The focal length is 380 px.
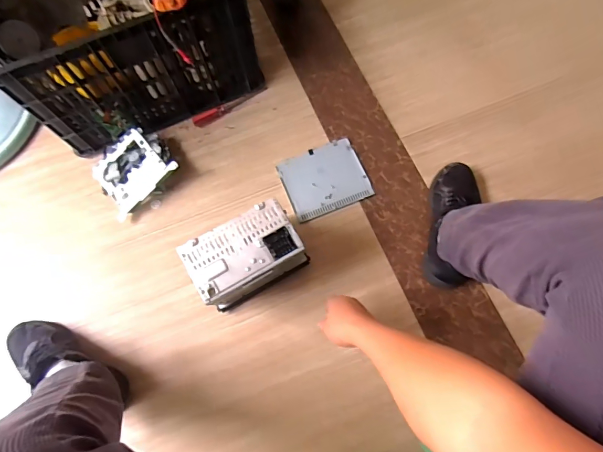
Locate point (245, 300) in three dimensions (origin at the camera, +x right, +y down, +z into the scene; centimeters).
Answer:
(-11.3, 15.1, 77.1)

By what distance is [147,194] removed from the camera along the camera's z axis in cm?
85.4

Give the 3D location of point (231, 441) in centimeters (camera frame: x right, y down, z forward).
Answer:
(-12.8, 39.3, 69.2)

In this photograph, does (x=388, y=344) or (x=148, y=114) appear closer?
(x=388, y=344)

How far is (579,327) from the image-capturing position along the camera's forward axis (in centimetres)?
31.8

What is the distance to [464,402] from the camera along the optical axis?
0.311m

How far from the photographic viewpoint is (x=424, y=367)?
0.366m

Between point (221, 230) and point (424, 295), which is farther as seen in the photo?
point (424, 295)

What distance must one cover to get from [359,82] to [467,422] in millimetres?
830

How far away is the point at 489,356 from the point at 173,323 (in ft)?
1.990

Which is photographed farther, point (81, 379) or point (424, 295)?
point (424, 295)

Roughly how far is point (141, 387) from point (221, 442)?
0.180 meters

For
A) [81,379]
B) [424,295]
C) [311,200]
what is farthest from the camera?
[311,200]

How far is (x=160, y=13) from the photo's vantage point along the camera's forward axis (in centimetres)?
67.6

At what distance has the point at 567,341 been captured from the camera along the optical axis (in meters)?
0.324

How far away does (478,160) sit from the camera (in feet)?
2.812

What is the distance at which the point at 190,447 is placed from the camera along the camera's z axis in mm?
687

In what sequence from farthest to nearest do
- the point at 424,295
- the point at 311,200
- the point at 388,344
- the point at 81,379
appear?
the point at 311,200 > the point at 424,295 > the point at 81,379 > the point at 388,344

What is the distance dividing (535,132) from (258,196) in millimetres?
625

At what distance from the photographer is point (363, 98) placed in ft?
3.062

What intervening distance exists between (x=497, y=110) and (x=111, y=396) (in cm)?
96.9

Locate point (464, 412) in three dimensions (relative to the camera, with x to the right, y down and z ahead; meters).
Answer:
(0.132, 0.151, 0.307)

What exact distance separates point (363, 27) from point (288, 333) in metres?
0.811
